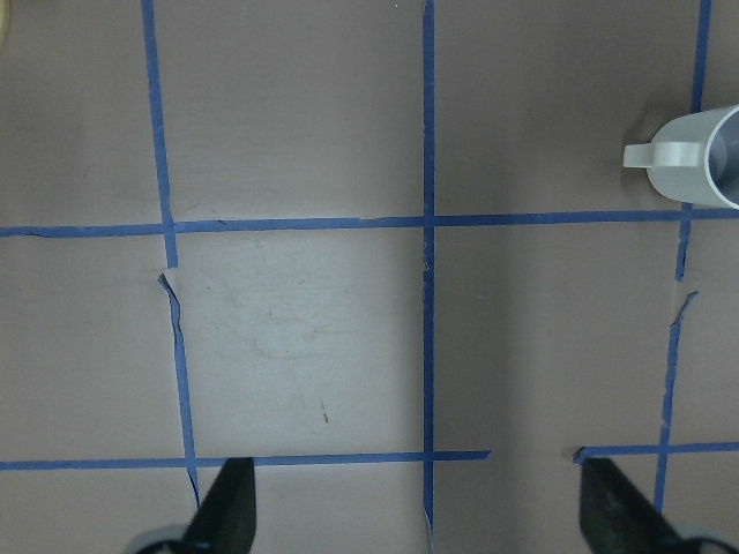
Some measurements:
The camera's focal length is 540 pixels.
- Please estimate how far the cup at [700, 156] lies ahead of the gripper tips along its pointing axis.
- Still 25.6cm.
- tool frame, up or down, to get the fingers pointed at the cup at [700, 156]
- Shift up.
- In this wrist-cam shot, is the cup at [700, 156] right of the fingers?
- yes
